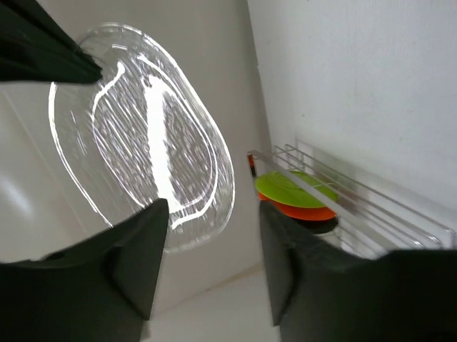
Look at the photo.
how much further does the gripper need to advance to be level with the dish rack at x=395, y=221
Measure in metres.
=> 0.130
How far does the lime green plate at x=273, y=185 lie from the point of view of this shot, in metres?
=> 0.497
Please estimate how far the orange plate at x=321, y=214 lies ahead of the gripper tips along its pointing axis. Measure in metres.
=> 0.167
